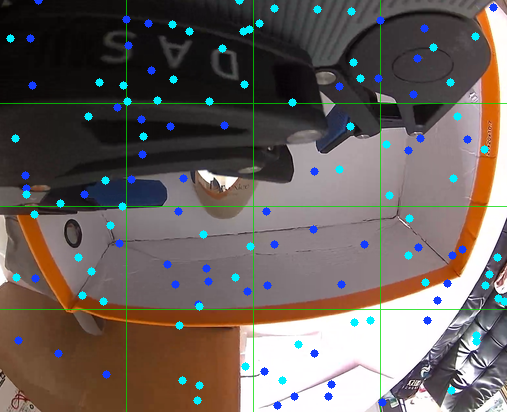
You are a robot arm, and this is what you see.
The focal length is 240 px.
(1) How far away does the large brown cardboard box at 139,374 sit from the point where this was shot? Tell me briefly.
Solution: About 6.9 inches.
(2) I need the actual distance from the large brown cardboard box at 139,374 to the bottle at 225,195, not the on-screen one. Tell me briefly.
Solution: It's about 7.6 inches.
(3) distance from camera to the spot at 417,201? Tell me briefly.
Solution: It's about 7.1 inches away.
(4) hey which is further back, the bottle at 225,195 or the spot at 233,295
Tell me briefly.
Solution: The bottle at 225,195.
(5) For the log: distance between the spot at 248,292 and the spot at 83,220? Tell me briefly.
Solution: Looks like 5.8 inches.
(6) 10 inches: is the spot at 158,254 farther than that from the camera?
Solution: No
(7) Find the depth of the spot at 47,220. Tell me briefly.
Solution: Looks like 4.8 inches.
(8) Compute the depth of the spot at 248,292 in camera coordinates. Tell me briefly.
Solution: 5.9 inches, roughly.
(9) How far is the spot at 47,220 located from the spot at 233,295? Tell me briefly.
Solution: Straight line: 5.5 inches.
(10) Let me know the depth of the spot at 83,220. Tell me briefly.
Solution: Its depth is about 6.6 inches.
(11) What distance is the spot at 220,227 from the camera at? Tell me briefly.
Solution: About 8.2 inches from the camera.
